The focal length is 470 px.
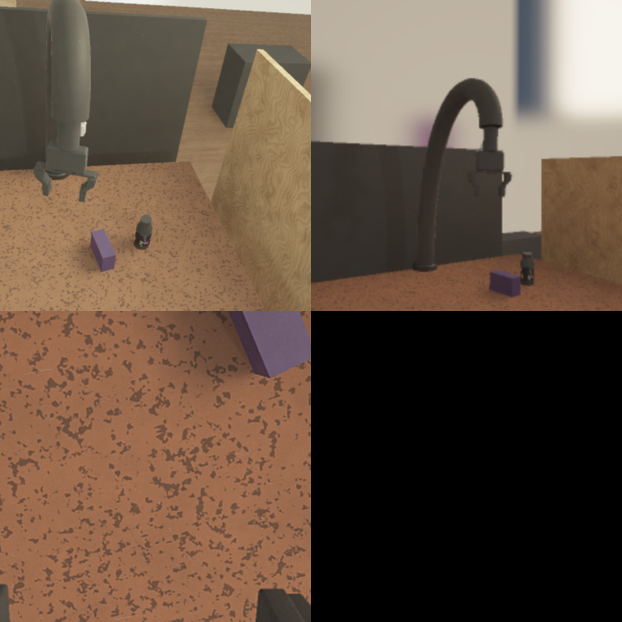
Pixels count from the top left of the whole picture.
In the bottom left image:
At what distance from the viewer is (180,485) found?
40.9 cm

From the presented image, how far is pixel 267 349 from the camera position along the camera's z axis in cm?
32.8

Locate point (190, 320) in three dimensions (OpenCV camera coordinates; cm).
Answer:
(2.7, -11.5, 37.5)

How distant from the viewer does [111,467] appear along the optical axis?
40.4 cm

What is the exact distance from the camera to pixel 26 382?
1.266 ft

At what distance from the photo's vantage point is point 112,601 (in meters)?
0.437

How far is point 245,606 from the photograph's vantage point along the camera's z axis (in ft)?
1.438

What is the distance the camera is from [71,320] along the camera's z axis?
37.4 centimetres

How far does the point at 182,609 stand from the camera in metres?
0.439
